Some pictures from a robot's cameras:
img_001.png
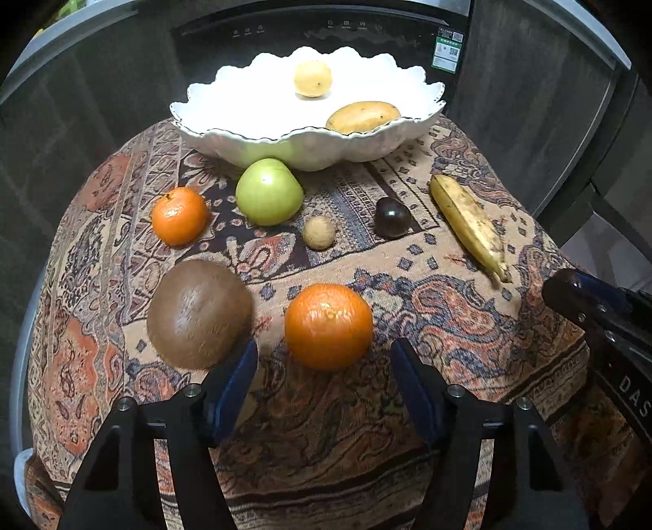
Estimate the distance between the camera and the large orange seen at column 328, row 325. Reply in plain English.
The large orange seen at column 328, row 325 lies at roughly 114 millimetres from the camera.
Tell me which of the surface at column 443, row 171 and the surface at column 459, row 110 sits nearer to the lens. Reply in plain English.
Of the surface at column 443, row 171 and the surface at column 459, row 110, the lower depth value goes to the surface at column 443, row 171.
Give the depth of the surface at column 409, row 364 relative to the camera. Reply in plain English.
The estimated depth of the surface at column 409, row 364 from the camera is 91 millimetres.
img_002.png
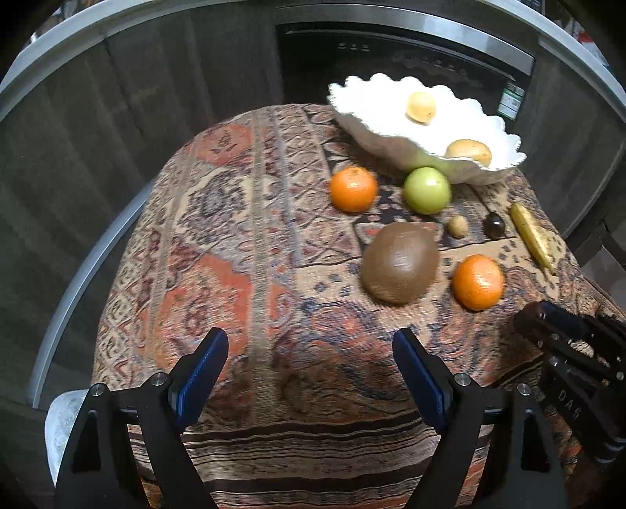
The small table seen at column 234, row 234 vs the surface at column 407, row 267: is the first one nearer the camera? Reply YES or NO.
NO.
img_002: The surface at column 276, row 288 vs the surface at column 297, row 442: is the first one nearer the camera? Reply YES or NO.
NO.
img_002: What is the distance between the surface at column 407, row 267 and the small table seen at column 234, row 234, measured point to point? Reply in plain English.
The direct distance between the surface at column 407, row 267 and the small table seen at column 234, row 234 works out to 159 millimetres.
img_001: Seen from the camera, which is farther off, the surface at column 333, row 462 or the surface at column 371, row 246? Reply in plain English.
Of the pair the surface at column 333, row 462 and the surface at column 371, row 246, the one farther out is the surface at column 371, row 246.
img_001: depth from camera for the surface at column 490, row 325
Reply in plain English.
Measured from the camera, the surface at column 490, row 325 is 140 millimetres away.
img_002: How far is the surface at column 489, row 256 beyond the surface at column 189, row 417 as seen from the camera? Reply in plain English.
Along the optical axis, the surface at column 489, row 256 is offset behind the surface at column 189, row 417 by 134 millimetres.
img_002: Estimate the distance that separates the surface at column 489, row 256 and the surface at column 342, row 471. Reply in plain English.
Measured in 3D, the distance from the surface at column 489, row 256 to the surface at column 342, row 471 is 233 millimetres.
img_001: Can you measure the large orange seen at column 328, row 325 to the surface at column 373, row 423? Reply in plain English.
Straight-line distance, the large orange seen at column 328, row 325 to the surface at column 373, row 423: 63 millimetres.
